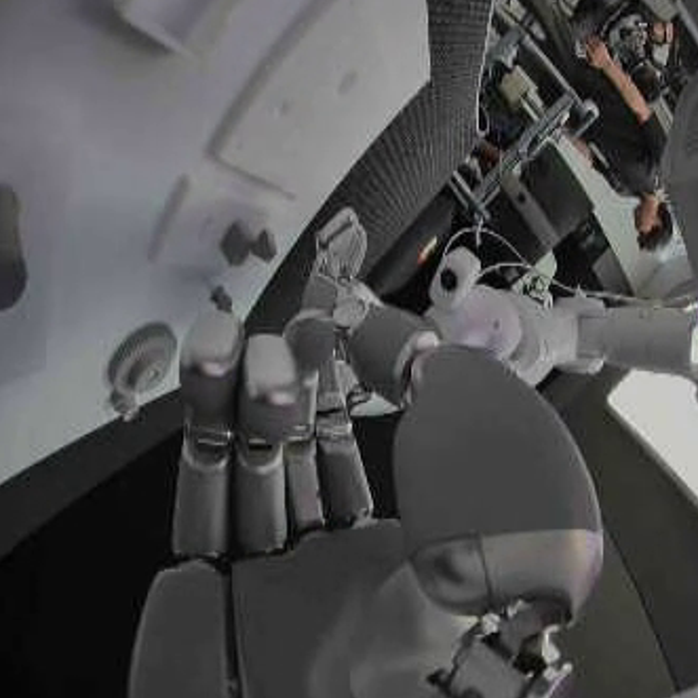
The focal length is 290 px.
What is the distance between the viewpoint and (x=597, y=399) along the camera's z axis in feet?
6.331

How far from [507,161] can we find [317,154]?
3.804 feet

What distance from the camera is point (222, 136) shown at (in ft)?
0.431

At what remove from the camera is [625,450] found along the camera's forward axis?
56.61 inches

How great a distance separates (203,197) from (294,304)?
0.294m

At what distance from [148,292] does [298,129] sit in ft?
0.438

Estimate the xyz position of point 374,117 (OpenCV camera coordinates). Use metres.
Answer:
(0.020, -0.167, 0.222)

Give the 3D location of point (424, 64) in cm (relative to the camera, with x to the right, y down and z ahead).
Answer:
(6.4, -21.0, 20.4)

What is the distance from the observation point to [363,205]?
0.368 metres

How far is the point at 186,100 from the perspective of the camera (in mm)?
101

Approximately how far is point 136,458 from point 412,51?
0.487 meters

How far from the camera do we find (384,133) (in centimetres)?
26.2

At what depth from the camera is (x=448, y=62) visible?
0.227 metres

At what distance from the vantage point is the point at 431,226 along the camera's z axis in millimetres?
1524

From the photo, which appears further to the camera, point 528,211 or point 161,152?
point 528,211

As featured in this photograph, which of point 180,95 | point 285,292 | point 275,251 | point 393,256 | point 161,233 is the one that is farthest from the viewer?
point 393,256

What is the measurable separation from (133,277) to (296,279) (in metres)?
0.245

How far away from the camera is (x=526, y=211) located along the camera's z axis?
1.013m

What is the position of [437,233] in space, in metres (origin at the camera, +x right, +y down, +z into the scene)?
(0.529, -0.568, 1.604)

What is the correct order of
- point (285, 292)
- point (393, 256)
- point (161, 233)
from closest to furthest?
point (161, 233), point (285, 292), point (393, 256)

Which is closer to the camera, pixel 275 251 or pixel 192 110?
pixel 192 110

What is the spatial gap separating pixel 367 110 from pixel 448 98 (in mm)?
165

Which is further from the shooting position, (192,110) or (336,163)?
(336,163)
